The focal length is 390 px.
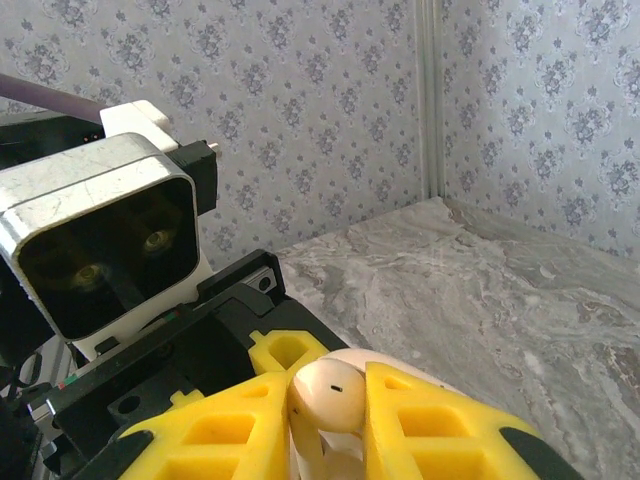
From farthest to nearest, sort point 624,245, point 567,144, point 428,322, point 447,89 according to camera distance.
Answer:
point 447,89
point 567,144
point 624,245
point 428,322

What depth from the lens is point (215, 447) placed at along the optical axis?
5.9 cm

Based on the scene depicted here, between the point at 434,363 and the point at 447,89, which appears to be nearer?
the point at 434,363

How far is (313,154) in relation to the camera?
0.74m

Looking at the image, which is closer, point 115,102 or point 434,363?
point 434,363

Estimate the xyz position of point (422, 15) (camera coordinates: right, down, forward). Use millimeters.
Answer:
(192, -427, 735)

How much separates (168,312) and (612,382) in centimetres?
40.0

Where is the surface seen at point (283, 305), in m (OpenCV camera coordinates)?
(-0.013, 0.022, 0.131)

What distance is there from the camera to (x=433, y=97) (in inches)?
31.31

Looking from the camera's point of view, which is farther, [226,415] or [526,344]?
[526,344]

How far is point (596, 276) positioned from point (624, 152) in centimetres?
17.3

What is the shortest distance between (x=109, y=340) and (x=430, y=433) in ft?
0.35

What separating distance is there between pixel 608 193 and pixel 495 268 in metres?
0.19

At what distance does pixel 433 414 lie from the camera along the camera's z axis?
7.1cm

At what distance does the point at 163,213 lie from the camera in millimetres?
101

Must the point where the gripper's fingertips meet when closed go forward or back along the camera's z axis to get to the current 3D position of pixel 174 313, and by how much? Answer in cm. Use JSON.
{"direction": "forward", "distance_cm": 3.9}

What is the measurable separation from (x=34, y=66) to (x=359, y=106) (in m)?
0.52

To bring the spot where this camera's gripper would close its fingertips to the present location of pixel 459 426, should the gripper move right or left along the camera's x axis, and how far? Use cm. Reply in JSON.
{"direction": "right", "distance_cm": 2.3}

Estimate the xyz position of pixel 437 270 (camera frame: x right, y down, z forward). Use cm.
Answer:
(17.0, 4.4, 57.1)

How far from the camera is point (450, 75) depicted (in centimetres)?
75.8

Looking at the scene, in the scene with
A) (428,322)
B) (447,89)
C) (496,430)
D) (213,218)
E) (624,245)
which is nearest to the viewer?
(496,430)

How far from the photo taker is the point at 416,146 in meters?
0.84

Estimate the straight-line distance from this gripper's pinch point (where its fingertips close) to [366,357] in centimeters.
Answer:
1.3

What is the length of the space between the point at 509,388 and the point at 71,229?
0.39 m

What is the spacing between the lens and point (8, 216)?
0.08 meters

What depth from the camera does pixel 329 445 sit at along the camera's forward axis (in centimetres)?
9.3

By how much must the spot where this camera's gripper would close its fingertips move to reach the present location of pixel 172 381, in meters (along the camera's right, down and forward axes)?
(-0.044, 0.006, 0.019)
